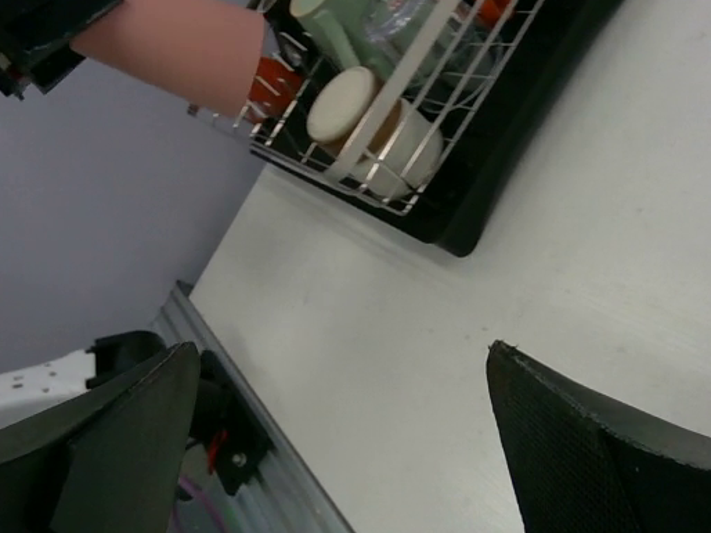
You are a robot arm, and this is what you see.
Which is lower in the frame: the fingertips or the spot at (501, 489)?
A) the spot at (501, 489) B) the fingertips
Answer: A
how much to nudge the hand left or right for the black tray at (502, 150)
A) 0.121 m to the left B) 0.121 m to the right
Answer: B
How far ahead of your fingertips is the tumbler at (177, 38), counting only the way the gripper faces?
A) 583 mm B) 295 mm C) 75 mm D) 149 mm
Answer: B
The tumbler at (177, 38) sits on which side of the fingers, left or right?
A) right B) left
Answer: B
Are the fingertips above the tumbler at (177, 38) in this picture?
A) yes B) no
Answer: B
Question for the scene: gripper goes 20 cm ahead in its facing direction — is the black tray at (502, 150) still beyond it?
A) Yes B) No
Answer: A
